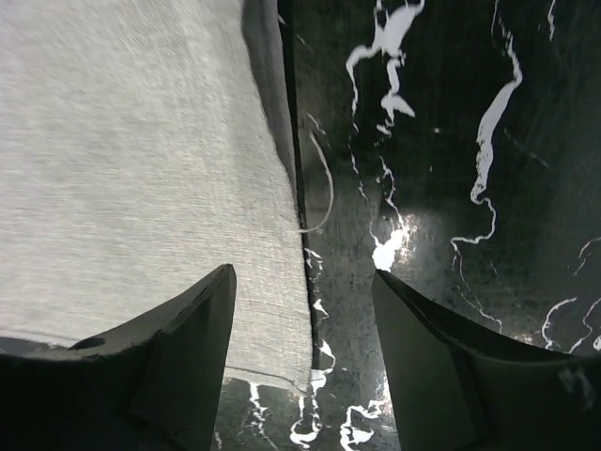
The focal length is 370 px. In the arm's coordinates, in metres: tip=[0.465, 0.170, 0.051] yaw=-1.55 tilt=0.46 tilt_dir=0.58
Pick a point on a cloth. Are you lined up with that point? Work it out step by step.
Cloth: at (145, 180)
Going straight down, the gripper lands at: (321, 232)
Error right in the image: about -0.095 m
Error up in the image: about 0.020 m
Image right, in the arm's axes = (cos(yaw), sin(yaw)) = (cos(-1.55), sin(-1.55)) = (0.021, -1.000)
Image up, in the arm's axes = (-sin(yaw), cos(yaw)) = (1.000, 0.021)
Move = error right * image right + error up * image up = -0.095 * (0.021, -1.000) + 0.020 * (1.000, 0.021) = (0.018, 0.095) m
Goal = tip + move = (0.465, 0.170) + (0.018, 0.095) = (0.483, 0.265) m
Distance to move = sqrt(0.018^2 + 0.095^2) = 0.097 m
Lined up (within 0.02 m)? 0.097 >= 0.02, so no
